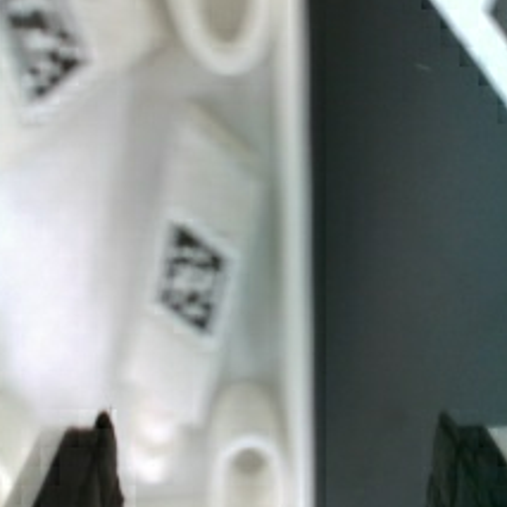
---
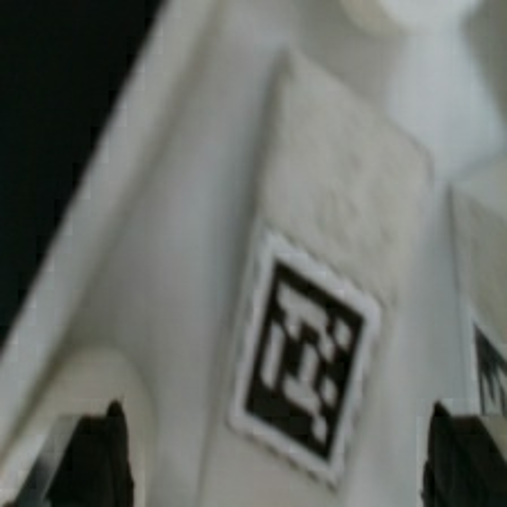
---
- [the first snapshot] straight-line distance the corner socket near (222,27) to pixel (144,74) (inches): 1.4
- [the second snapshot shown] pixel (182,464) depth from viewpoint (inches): 4.6
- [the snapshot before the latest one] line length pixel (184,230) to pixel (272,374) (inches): 2.4
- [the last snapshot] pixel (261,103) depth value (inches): 3.9
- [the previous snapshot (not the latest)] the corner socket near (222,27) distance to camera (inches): 5.8
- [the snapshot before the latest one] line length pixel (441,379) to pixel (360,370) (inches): 1.6
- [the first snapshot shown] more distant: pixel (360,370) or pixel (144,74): pixel (360,370)
